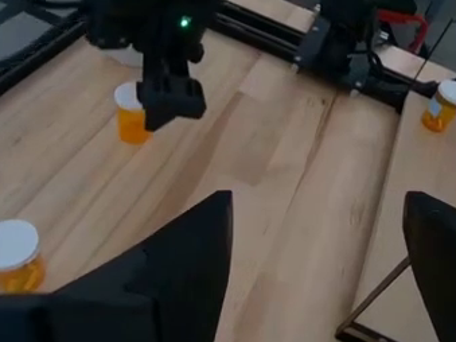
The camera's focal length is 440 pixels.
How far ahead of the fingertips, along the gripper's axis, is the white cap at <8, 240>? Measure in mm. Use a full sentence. The remaining forward travel before the fingers are even with the white cap at <8, 240> is 217 millimeters.
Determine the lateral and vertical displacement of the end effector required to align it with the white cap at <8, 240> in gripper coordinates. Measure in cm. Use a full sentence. In the gripper's frame, pointing the fingers straight at the white cap at <8, 240> calls for a shift of 24.5 centimeters to the left and 15.1 centimeters down.
